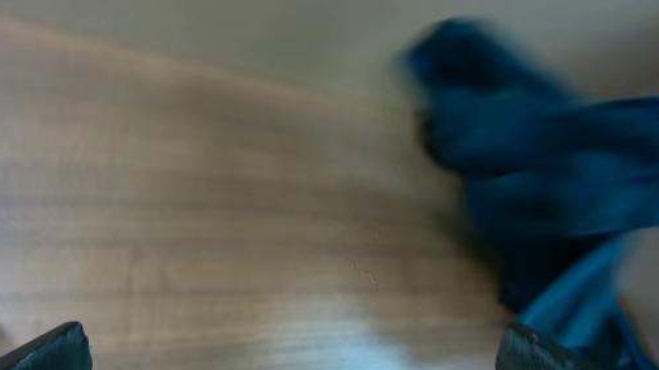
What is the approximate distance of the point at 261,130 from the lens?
59.3cm

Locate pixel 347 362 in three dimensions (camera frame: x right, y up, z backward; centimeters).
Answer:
(2.1, -20.8, -49.1)

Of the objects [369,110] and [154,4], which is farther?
[369,110]

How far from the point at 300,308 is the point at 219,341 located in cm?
10.6

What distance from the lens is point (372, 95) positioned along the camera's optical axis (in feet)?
2.415

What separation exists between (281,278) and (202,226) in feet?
0.363

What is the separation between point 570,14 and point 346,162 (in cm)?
39.1

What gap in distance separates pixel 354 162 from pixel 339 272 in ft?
0.621

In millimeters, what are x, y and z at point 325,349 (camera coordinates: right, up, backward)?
(-5, -190, -484)

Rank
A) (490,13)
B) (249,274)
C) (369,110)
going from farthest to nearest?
(369,110) > (490,13) > (249,274)

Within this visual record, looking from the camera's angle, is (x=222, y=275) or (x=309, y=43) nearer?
(x=222, y=275)

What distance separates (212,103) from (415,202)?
352 mm

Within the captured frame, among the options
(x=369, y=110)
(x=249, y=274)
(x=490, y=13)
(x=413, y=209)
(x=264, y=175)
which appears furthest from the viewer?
(x=369, y=110)

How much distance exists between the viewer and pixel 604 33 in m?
0.700

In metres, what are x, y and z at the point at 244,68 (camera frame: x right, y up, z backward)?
(-0.125, 0.171, -0.616)

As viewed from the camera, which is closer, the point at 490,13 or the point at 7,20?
the point at 7,20

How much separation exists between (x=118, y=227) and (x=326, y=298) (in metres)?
0.255

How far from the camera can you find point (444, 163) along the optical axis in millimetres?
788

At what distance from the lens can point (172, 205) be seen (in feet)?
1.537

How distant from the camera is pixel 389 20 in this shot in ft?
1.929

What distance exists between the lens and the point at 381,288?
57.2 centimetres

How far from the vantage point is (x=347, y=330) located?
51.3cm

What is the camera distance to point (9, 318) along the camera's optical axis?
338 mm
